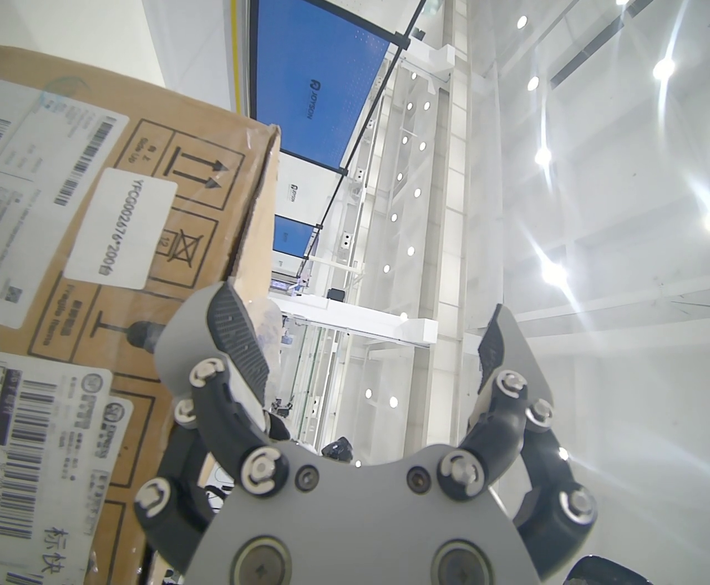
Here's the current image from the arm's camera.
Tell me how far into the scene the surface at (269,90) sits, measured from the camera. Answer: The surface at (269,90) sits about 7.3 feet away.
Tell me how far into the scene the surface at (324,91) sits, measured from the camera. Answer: The surface at (324,91) sits about 7.1 feet away.
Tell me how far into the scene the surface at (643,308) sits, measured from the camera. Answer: The surface at (643,308) sits about 10.2 feet away.
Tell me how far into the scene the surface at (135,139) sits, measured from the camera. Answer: The surface at (135,139) sits about 0.4 feet away.
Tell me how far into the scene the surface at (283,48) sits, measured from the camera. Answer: The surface at (283,48) sits about 6.2 feet away.
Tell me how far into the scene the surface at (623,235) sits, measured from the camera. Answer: The surface at (623,235) sits about 11.1 feet away.
